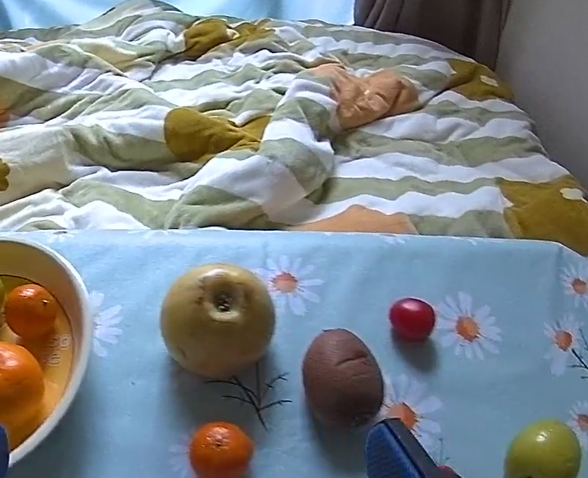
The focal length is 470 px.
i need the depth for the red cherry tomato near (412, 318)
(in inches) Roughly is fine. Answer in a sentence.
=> The distance between the lens and the red cherry tomato near (412, 318) is 12 inches.
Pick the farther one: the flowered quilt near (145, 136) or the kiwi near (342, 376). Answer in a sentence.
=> Seen from the camera, of the flowered quilt near (145, 136) and the kiwi near (342, 376) the further one is the flowered quilt.
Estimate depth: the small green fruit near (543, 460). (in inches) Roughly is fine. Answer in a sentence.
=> The z-distance from the camera to the small green fruit near (543, 460) is 9 inches.
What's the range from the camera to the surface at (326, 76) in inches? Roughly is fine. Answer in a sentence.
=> From the lens, the surface at (326, 76) is about 34 inches away.
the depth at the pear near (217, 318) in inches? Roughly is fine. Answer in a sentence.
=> The depth of the pear near (217, 318) is 10 inches.
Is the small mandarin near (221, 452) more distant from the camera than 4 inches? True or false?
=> true
